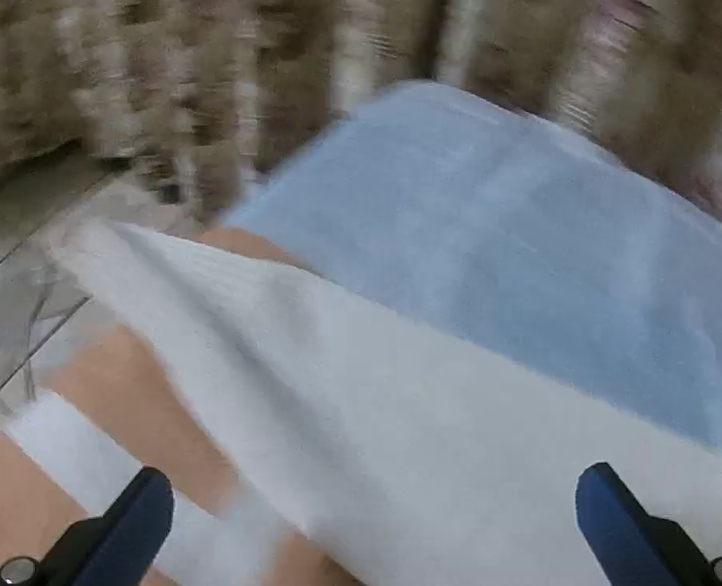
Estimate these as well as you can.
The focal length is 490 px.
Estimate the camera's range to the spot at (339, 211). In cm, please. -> approximately 25.6cm
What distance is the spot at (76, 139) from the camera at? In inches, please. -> approximately 49.1in
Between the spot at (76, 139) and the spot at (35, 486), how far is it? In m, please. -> approximately 1.429m
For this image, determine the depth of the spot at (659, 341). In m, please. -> approximately 0.227m
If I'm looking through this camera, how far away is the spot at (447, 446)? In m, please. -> approximately 0.180m
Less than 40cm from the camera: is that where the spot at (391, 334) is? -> yes
